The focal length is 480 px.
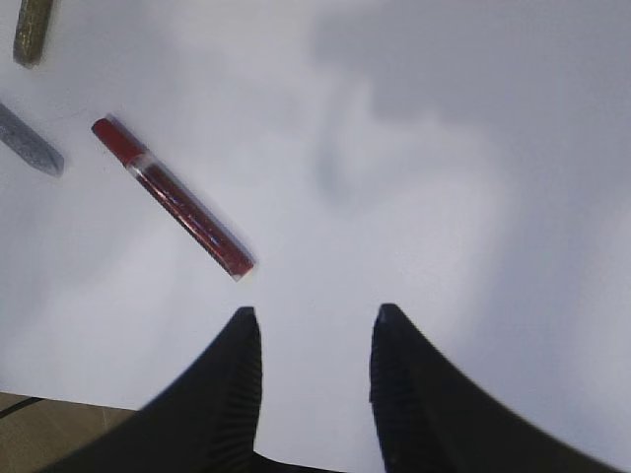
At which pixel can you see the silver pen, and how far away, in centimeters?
[31, 143], 32.3 centimeters

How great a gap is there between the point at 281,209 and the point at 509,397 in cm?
16.6

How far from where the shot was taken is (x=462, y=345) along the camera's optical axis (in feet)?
0.89

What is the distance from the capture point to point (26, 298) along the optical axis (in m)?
0.36

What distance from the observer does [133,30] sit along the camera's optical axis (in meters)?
0.29

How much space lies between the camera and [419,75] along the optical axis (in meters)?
0.25

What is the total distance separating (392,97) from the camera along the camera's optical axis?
0.25 m

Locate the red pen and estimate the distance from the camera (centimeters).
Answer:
[173,196], 29.5 centimeters

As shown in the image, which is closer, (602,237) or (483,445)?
(483,445)

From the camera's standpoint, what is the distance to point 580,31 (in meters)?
0.22

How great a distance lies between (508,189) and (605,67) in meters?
0.07

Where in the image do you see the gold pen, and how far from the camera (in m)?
(33,31), 0.301 m

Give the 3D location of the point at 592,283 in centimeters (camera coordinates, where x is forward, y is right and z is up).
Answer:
(24.5, 13.8, -3.3)

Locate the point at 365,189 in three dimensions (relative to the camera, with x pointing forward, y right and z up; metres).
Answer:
(0.268, 0.026, 0.016)

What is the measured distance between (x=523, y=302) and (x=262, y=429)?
188mm

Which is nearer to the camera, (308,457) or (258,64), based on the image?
(258,64)

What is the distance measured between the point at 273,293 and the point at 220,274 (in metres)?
0.04

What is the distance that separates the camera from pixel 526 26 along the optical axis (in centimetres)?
22.9

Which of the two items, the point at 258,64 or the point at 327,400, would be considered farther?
the point at 327,400

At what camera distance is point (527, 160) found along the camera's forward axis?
0.24m
